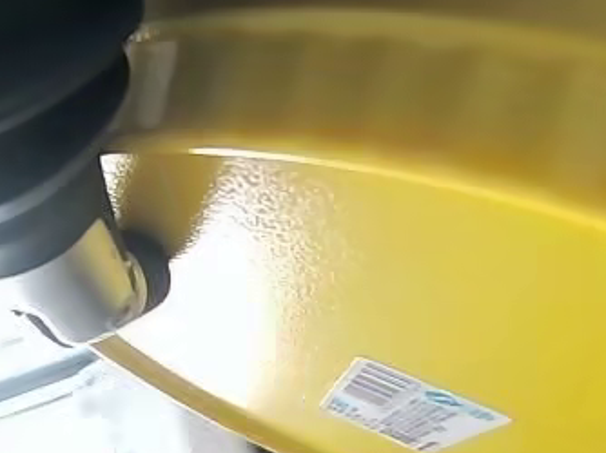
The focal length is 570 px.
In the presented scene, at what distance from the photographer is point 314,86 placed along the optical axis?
0.07 m

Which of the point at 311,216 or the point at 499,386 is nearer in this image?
the point at 311,216

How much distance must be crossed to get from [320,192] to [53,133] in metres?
0.06

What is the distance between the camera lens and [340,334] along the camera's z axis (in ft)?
0.52

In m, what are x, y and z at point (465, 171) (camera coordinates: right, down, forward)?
(0.016, -0.005, 0.057)

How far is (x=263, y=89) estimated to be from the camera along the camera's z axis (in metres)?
0.07

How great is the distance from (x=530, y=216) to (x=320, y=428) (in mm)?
141

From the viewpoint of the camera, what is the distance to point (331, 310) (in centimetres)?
15.0

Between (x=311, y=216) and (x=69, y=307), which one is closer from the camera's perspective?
(x=69, y=307)

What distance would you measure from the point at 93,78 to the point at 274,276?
87 mm

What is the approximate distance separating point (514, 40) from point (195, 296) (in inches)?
5.04

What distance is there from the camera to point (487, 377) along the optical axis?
0.15 meters

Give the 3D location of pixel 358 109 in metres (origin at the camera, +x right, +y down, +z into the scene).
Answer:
(0.006, -0.013, 0.062)

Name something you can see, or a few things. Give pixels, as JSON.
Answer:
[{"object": "plate", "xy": [539, 267]}]

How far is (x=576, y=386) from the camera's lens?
143 mm

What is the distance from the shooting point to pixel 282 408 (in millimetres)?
214

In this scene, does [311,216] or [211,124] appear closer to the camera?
[211,124]

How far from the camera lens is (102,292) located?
3.85 inches
